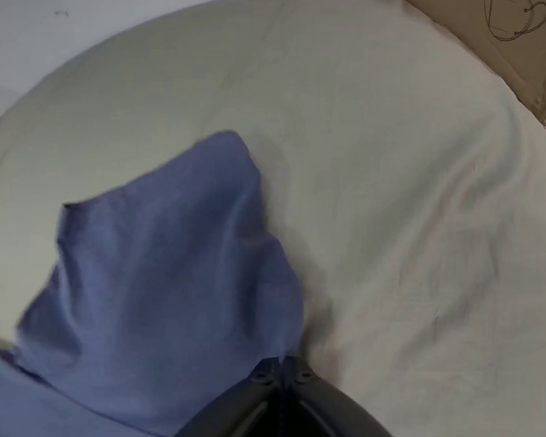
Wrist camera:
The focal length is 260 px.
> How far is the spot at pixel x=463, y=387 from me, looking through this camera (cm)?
The spot at pixel x=463, y=387 lies at roughly 9.1 cm from the camera.
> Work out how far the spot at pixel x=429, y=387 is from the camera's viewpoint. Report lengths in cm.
Measured from the camera, the spot at pixel x=429, y=387 is 9.5 cm away.
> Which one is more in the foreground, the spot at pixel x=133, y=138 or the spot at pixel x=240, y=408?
Between the spot at pixel x=133, y=138 and the spot at pixel x=240, y=408, the one that comes first in depth is the spot at pixel x=240, y=408.
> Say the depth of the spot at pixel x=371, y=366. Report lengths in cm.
From the viewpoint of this photo, the spot at pixel x=371, y=366 is 10.6 cm away.
